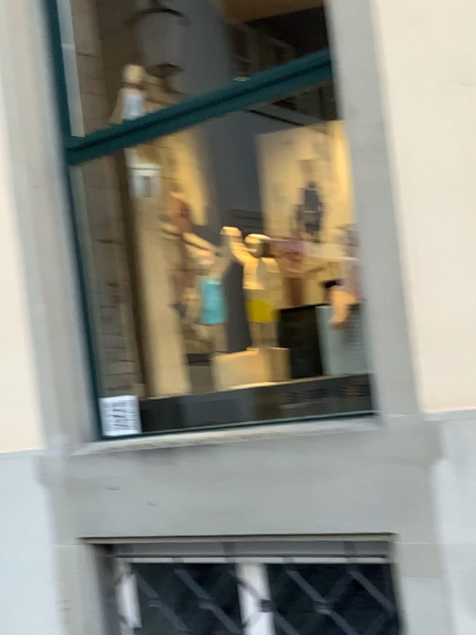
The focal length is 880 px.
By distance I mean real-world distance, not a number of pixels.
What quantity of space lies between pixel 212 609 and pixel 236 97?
88.9 inches

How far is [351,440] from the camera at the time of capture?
3219 millimetres

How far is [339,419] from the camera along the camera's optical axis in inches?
156

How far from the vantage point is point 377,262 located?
10.6ft

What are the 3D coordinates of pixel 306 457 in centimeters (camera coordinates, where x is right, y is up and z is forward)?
(26, -53, 332)

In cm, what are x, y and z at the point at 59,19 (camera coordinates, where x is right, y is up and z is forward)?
(-83, 137, 415)

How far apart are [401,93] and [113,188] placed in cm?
193

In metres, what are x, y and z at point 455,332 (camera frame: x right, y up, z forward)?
(0.74, -0.05, 3.01)

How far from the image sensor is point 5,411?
4202 millimetres

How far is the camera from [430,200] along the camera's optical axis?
10.0 feet

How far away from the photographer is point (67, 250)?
4.01m

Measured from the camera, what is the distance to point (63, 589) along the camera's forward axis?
13.1 ft

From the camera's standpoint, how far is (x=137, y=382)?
452 centimetres

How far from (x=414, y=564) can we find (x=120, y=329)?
2101 millimetres

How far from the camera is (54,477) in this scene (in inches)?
157
